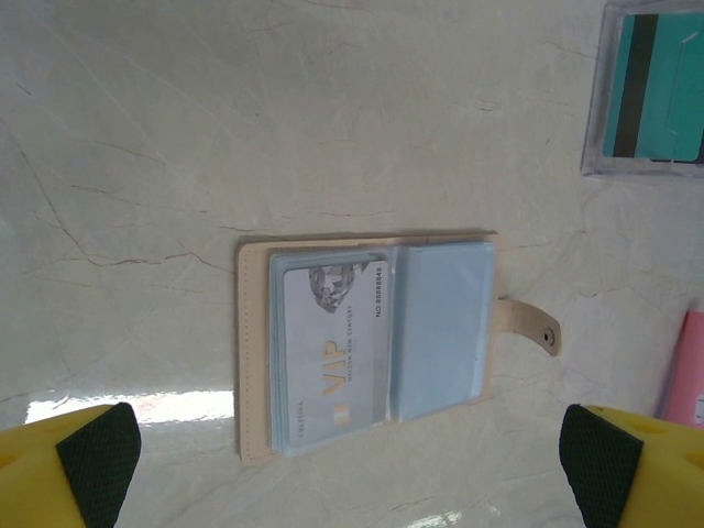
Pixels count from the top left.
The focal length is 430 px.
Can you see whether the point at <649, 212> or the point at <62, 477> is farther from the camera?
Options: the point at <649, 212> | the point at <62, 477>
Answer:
the point at <649, 212>
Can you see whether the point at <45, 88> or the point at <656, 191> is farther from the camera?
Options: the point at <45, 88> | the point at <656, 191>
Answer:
the point at <656, 191>
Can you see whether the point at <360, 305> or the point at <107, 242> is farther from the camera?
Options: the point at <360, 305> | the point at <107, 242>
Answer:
the point at <360, 305>
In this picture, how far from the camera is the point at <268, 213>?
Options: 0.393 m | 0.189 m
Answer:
0.189 m
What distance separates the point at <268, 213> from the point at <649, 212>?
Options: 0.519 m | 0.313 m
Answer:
0.313 m
